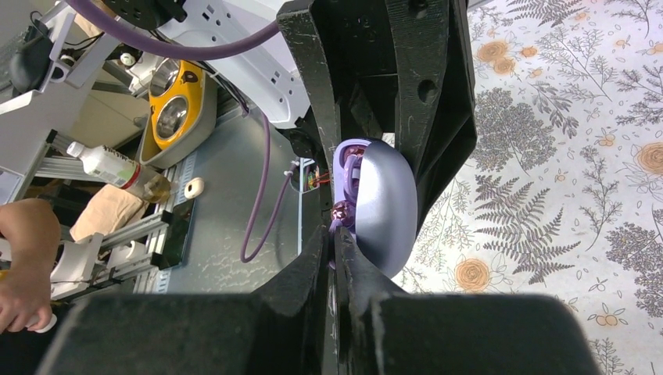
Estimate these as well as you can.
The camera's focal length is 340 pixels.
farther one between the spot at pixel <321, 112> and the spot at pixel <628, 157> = spot at pixel <628, 157>
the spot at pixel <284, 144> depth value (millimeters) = 709
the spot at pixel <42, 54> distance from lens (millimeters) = 485
